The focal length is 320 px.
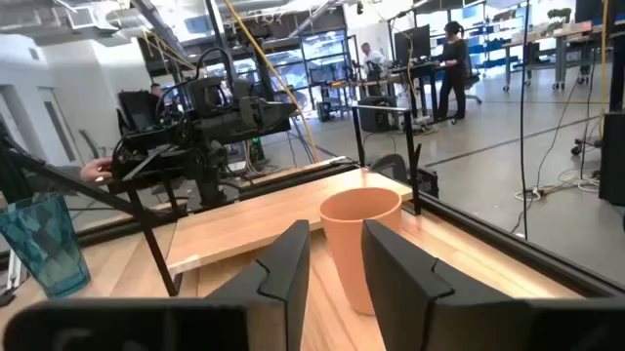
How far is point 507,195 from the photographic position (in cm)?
243.9

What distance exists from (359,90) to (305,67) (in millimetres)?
961

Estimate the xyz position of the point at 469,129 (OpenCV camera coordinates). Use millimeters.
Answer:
(2275, -712, 4535)

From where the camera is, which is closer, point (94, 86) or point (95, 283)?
point (95, 283)

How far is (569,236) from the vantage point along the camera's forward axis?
71.41 inches

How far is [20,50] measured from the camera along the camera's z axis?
170.50 inches

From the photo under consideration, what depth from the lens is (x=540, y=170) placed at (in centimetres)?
276.0

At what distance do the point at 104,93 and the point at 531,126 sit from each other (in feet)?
19.56

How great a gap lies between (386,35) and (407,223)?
5.03 metres

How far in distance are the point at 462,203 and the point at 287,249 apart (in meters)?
2.70

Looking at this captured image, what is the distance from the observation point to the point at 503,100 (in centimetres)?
528.4

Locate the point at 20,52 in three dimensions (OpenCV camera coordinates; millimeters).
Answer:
(-4007, -1746, 4332)

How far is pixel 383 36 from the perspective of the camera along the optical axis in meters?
4.89

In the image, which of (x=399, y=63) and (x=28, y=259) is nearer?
(x=28, y=259)

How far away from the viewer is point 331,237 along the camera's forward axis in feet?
1.03

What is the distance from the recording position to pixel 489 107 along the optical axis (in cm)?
528.6

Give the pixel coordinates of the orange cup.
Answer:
[355,243]

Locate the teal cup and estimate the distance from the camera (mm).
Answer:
(44,243), 473 mm

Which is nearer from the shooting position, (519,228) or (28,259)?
(28,259)

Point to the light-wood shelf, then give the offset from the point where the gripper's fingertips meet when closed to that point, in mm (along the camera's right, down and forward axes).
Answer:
(260, 211), offset (-103, 41, 468)
